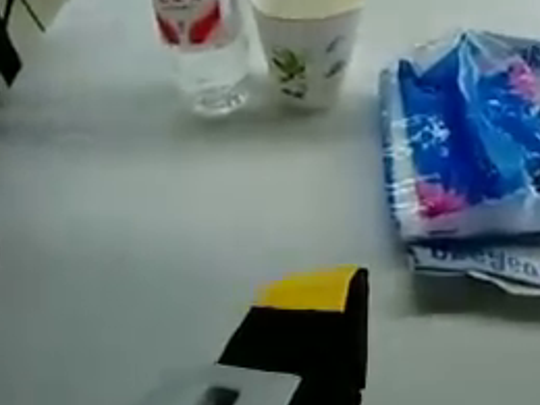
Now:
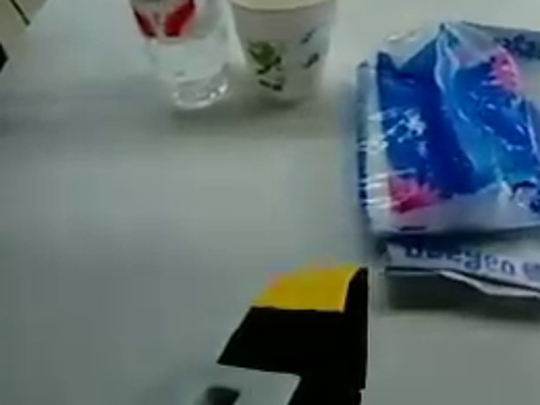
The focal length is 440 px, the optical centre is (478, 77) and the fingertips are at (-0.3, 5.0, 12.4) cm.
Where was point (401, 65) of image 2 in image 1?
[422, 73]
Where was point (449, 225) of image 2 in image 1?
[478, 229]
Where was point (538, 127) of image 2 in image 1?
out of view
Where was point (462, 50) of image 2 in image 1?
[482, 60]
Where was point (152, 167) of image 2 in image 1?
[174, 172]
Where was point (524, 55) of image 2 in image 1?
out of view
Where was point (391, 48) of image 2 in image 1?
[413, 57]
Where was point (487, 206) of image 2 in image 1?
[514, 211]
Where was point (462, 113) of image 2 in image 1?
[486, 120]
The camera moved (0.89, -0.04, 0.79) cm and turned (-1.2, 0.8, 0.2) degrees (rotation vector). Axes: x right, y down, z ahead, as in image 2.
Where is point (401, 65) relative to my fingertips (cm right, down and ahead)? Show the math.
Match in image 1: (422, 73)
Lens distortion: small
Without the rotation = (422, 73) rotated by (1.2, -0.8, -0.2) degrees = (416, 64)
Parallax in x = 416 - 401 = 15 px
Pixels from centre = 416 - 478 = -62 px
Depth = (focal length * move right - pixels from centre * move ahead) / parallax = (440 * 0.89 - (-62) * 0.79) / 15 = (391.6 - (-48.98)) / 15 = 440.58 / 15 = 29.4 cm
Right of the camera = (x - centre x) * depth / focal length = (401 - 478) * 29.4 / 440 = -5.1 cm
Down from the camera = (y - centre y) * depth / focal length = (65 - 77) * 29.4 / 440 = -0.8 cm
Offset = (right, down, depth) - fingertips = (-5.1, -0.8, 29.4) - (-0.3, 5.0, 12.4) = (-4.8, -5.8, 17.0) cm
Is that point where the fingertips would close? no
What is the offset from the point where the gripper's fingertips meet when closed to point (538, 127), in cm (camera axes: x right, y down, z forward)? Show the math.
Match in image 1: out of view, so can't triangulate
Depth: about 29.1 cm
Right of the camera = (x - centre x) * depth / focal length = (538 - 478) * 29.1 / 440 = 4.0 cm
Down from the camera = (y - centre y) * depth / focal length = (127 - 77) * 29.1 / 440 = 3.3 cm
Offset = (right, down, depth) - fingertips = (4.0, 3.3, 29.1) - (-0.3, 5.0, 12.4) = (4.3, -1.7, 16.7) cm
Is that point where the fingertips would close? no
